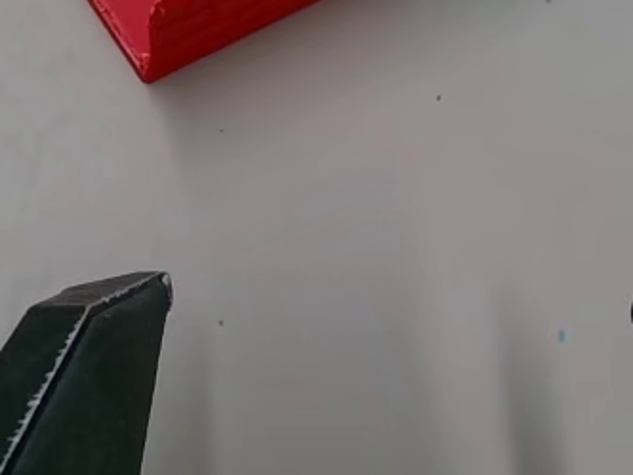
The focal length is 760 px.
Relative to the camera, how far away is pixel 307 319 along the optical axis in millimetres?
164

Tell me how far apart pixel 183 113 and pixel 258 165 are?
0.067 feet

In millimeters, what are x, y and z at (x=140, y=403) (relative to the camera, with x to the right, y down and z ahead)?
(-21, 20, 90)

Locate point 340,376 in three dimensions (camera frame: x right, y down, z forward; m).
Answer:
(0.005, 0.030, 0.162)

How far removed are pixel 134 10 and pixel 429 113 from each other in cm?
7.4

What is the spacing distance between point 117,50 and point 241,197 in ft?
0.15

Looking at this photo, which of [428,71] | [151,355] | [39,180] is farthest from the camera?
[428,71]

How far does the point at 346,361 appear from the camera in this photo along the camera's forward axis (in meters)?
0.16

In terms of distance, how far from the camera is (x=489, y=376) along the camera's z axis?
17.1 cm

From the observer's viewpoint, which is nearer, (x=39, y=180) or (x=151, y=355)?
(x=151, y=355)

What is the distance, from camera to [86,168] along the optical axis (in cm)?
16.4

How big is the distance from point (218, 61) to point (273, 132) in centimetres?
2.1

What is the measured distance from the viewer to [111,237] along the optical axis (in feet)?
0.53

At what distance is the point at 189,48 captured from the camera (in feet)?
0.56

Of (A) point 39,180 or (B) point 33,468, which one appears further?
(A) point 39,180

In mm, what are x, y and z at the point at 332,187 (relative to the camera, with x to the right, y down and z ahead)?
(4, -12, 176)

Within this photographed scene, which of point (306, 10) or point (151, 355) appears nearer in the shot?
point (151, 355)

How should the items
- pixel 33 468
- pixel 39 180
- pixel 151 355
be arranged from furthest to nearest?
pixel 39 180 → pixel 151 355 → pixel 33 468

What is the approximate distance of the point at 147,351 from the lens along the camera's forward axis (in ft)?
0.31

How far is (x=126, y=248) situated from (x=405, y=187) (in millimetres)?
66

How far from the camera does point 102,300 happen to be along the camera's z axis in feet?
0.26

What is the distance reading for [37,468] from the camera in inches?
2.45

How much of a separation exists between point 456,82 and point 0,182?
111mm
